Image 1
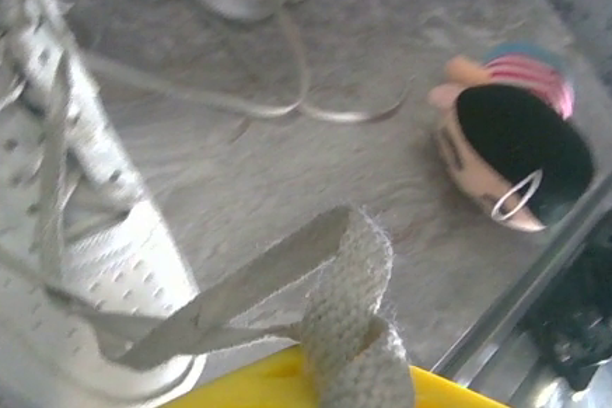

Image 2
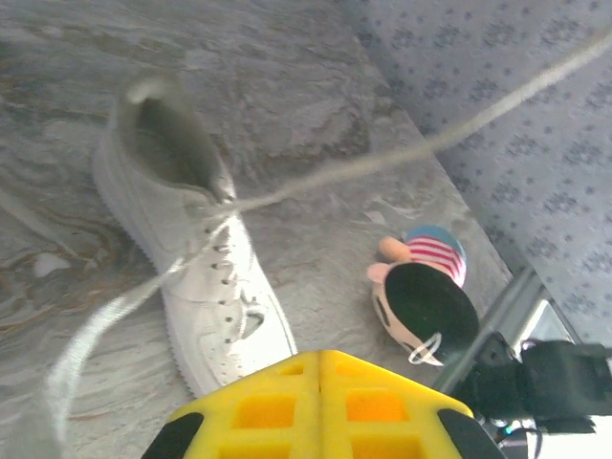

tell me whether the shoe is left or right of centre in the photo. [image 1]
left
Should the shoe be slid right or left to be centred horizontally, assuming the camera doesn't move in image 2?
right
